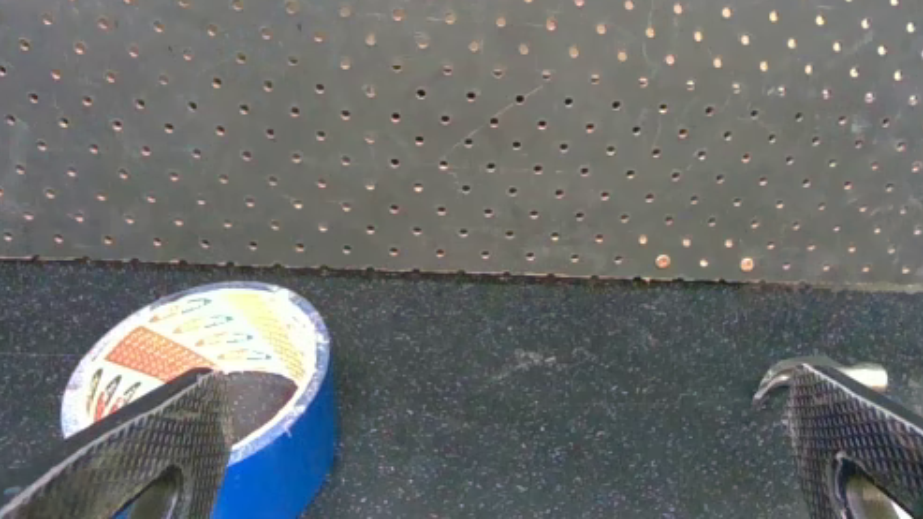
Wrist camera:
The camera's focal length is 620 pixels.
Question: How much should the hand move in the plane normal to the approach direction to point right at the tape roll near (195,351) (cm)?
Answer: 13.7 left, 11.2 down

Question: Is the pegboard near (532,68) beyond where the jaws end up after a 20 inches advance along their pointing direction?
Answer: No.

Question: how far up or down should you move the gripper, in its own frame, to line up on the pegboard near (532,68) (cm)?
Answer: 2.1 down

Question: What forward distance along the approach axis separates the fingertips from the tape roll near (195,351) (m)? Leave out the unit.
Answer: 0.121

